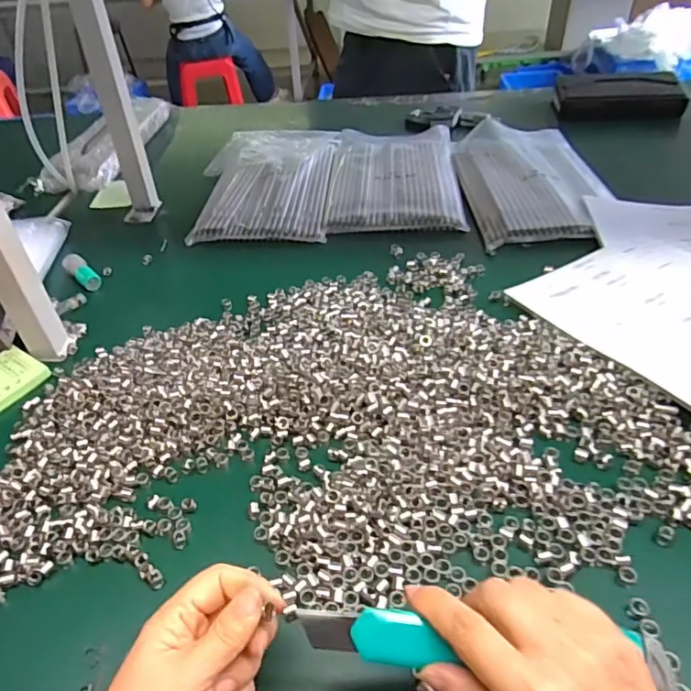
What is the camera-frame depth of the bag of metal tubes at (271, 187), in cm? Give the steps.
Opposite edges: (185, 238), (326, 237)
Physical span parallel to the image plane ≈ 21.2 cm
Apparent span = √((326 − 185)² + (238 − 237)²) = 141 px
Focal length ≈ 550 px
Depth = focal length × physical span / apparent span = 550 × 21.2 / 141 = 82.7 cm
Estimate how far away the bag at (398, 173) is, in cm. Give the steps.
Opposite edges: (324, 218), (466, 218)
Physical span parallel to the image plane ≈ 21.3 cm
Apparent span = 466 − 324 = 142 px
Depth = focal length × physical span / apparent span = 550 × 21.3 / 142 = 82.5 cm
